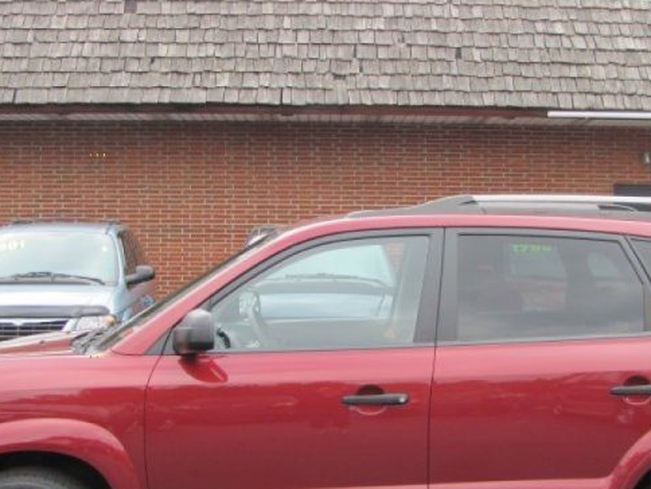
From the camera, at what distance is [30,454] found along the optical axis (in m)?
4.19

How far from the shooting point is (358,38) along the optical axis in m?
13.3

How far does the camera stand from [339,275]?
4487mm

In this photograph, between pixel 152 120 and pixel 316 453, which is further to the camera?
pixel 152 120

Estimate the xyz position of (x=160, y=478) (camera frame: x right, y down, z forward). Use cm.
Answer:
(-65, 93, 404)

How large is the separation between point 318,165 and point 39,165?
12.0ft

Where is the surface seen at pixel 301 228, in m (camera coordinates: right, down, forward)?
(-0.10, -0.07, 4.37)

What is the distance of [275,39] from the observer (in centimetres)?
1320

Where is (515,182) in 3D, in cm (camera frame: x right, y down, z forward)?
(256, -83, 1369)

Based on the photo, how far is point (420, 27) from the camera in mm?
13444

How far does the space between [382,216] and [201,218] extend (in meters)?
9.41

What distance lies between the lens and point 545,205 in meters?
4.56

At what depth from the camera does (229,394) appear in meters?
4.04

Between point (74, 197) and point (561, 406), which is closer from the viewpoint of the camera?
point (561, 406)

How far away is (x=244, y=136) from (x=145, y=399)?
9.76m

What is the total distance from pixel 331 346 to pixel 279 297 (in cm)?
36

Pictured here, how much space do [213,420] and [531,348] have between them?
4.33 ft

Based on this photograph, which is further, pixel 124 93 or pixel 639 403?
pixel 124 93

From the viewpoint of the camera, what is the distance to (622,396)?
4.03 m

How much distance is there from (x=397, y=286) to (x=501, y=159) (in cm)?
966

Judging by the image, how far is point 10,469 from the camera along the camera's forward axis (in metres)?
4.20
